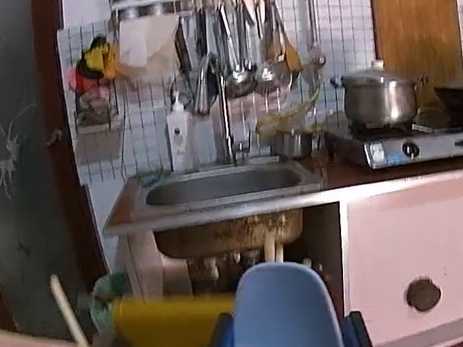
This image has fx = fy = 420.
If the pot at <377, 94> slid sideways at a constant speed, which way, left or right, would get it out of the photo later?
a. left
b. right
a
Would turning the camera right reduce the error in centring the pot at <377, 94>?
a. yes
b. no
a
